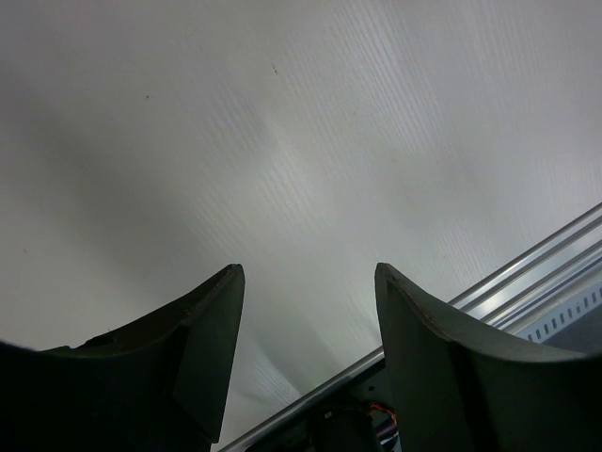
What's the 3D distance the spot at x=94, y=284 to the spot at x=280, y=73?

Approximately 20.6 centimeters.

Between the spot at x=6, y=199 and the spot at x=465, y=189, what's the distance?

About 34.8 centimeters apart.

Depth to the spot at x=26, y=91, please.

Approximately 21.9 centimeters.

